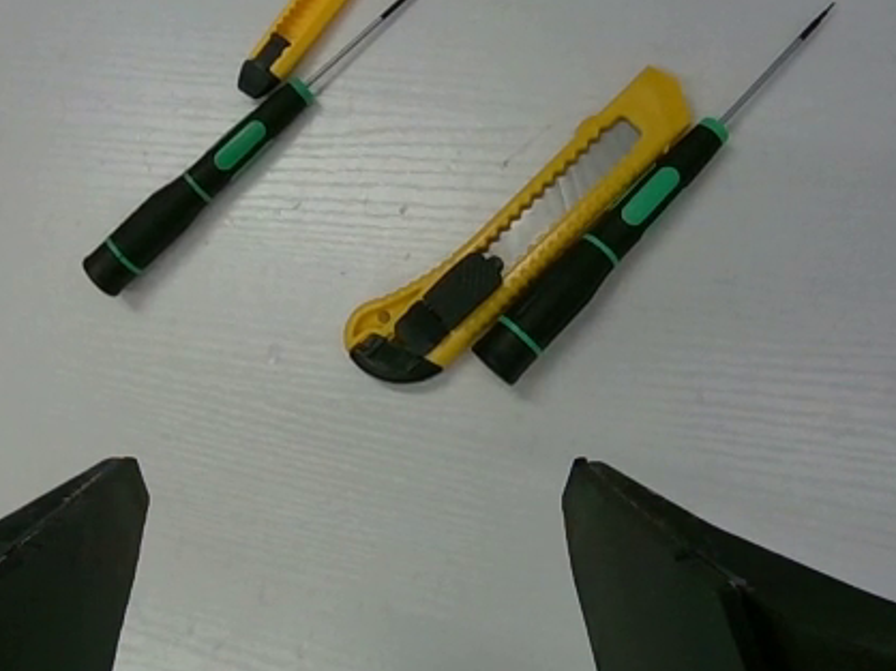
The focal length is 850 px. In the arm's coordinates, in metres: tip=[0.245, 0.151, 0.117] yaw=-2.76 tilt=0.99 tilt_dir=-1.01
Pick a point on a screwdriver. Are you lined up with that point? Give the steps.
Screwdriver: at (168, 213)
Going straight down, the gripper lands at: (455, 470)
Error right in the picture: about -0.093 m
Error up in the picture: about 0.086 m
Picture right, in the arm's axes = (cos(yaw), sin(yaw)) = (cos(-2.76), sin(-2.76)) = (-0.928, -0.372)
Picture up, in the arm's axes = (-sin(yaw), cos(yaw)) = (0.372, -0.928)
Move = error right * picture right + error up * picture up = -0.093 * (-0.928, -0.372) + 0.086 * (0.372, -0.928) = (0.118, -0.045) m
Goal = tip + move = (0.245, 0.151) + (0.118, -0.045) = (0.363, 0.106) m
Length of the move = sqrt(0.118^2 + (-0.045)^2) = 0.126 m
Lined up (within 0.02 m)? 0.126 >= 0.02, so no
